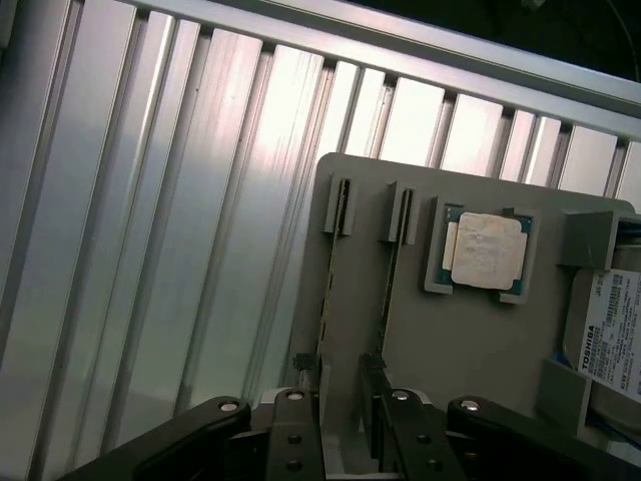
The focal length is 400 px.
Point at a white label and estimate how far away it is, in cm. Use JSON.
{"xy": [611, 348], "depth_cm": 20.6}
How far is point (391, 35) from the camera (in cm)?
24.9
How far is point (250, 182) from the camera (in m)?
0.249
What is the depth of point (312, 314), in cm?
24.5
